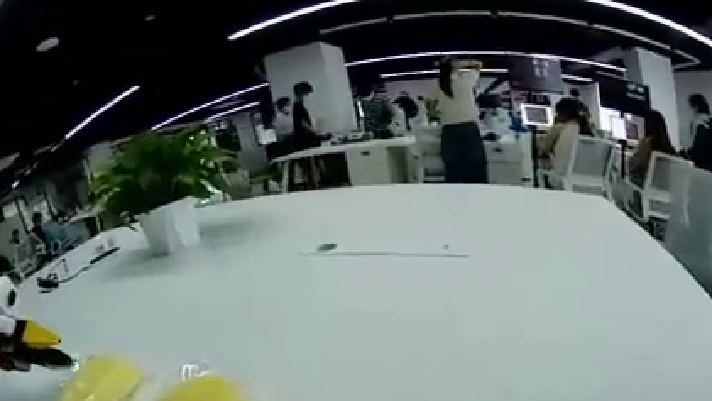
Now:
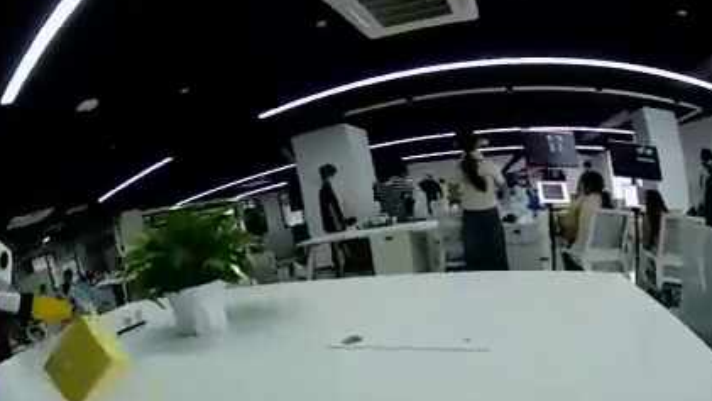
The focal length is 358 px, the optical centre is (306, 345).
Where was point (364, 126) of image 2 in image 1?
[340, 44]
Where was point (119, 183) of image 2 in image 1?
[85, 117]
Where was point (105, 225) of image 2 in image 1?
[74, 161]
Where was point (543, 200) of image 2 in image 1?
[526, 122]
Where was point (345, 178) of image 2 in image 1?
[320, 95]
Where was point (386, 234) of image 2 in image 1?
[362, 149]
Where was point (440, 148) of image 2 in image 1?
[420, 66]
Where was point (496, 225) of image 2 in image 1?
[476, 142]
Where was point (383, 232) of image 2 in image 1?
[359, 147]
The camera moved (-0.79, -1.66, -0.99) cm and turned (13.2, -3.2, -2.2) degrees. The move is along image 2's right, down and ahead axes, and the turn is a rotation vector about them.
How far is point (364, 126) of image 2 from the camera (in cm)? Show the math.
In image 1: (340, 44)
Lens distortion: too large to triangulate
Depth by eye ≈ 509.2 cm
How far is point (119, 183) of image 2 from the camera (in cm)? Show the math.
In image 1: (85, 117)
Lens distortion: too large to triangulate
Depth by eye ≈ 485.6 cm
